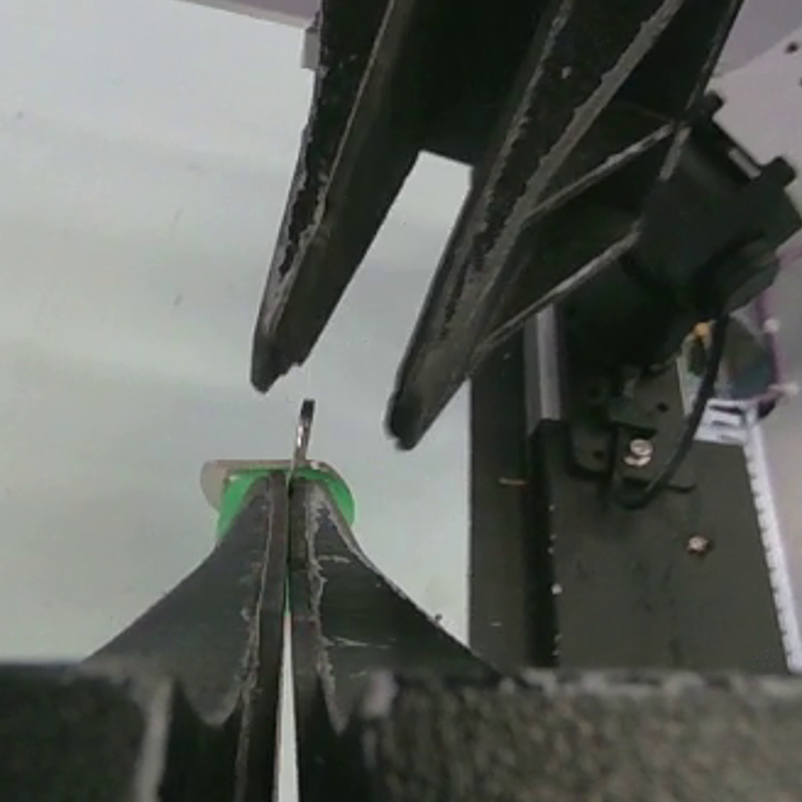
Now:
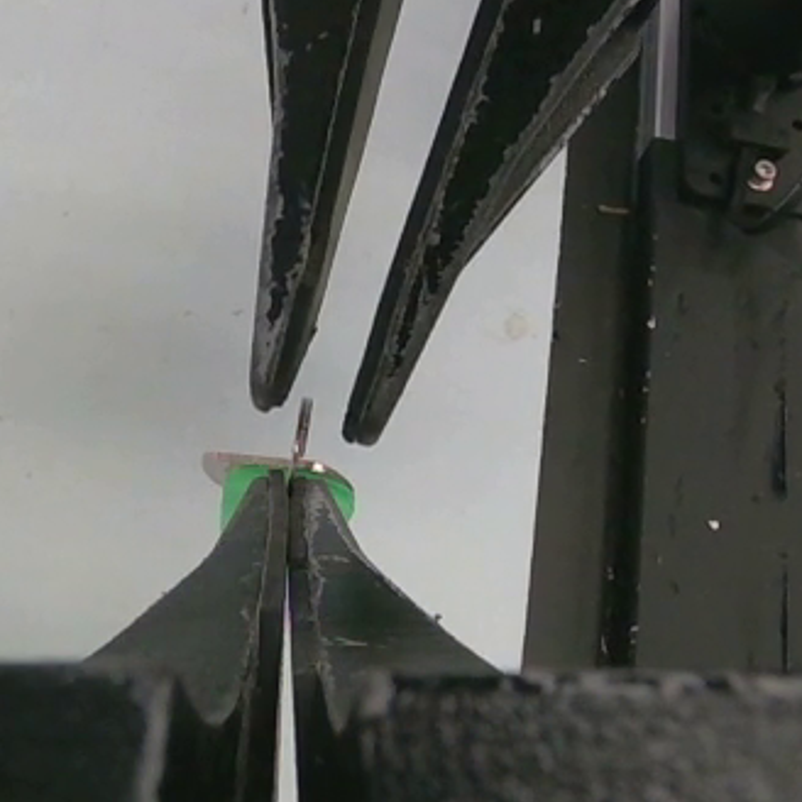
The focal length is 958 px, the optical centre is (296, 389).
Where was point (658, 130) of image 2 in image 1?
[545, 412]
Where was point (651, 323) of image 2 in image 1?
[556, 589]
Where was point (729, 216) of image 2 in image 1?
[613, 491]
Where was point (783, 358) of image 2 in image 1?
[673, 618]
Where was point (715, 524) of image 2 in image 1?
hidden
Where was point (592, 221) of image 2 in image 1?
[496, 493]
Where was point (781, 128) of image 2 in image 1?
[648, 410]
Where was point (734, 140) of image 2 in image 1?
[611, 421]
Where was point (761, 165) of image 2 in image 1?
[636, 443]
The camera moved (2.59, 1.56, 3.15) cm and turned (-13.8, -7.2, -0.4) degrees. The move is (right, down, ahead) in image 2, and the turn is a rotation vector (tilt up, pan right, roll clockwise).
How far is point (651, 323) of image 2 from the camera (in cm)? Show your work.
Match in image 1: (556, 589)
Lens distortion: small
Without the rotation = (556, 589) rotated by (13.8, 7.2, 0.4) degrees = (683, 361)
Parallax in y = 361 - 323 = 38 px
Pixels from centre = 361 - 389 = -28 px
Depth = (focal length * move down - pixels from centre * move ahead) / parallax = (958 * 1.56 - (-28) * 3.15) / 38 = (1494.48 - (-88.2)) / 38 = 1582.68 / 38 = 41.6 cm
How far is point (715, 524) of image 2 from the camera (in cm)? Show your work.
Match in image 1: hidden, so can't triangulate
Depth ~ 38.5 cm
